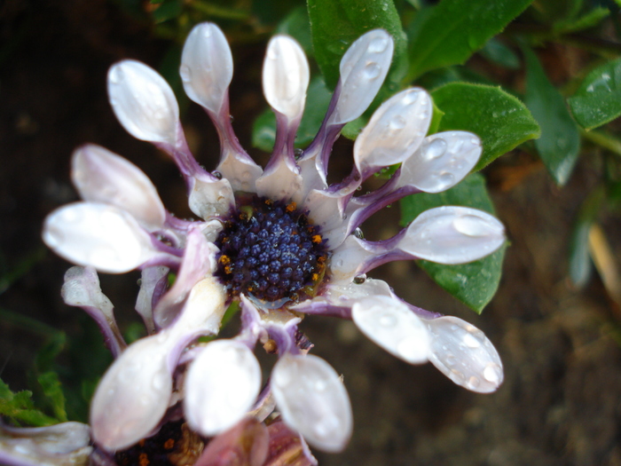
I want to know how far the dark blue disc floret at (x=271, y=251) is from the purple-tinged petal at (x=101, y=238). Just about 25 mm.
As seen in the photo, which lies farther from the camera: the green foliage at (x=552, y=122) or the purple-tinged petal at (x=101, y=238)? Probably the green foliage.
For this image, determine the depth of the green leaf at (x=463, y=274). 105 mm.
What's the camera depth reading for the dark blue disc floret at (x=271, y=251)? It's about 99 mm away.
Now determine: the spot at pixel (x=562, y=11) or the spot at pixel (x=113, y=251), which is farther from the camera? I'd go with the spot at pixel (x=562, y=11).
what is distance of the spot at pixel (x=422, y=176) to the camera Roughly 94 mm from the viewpoint.
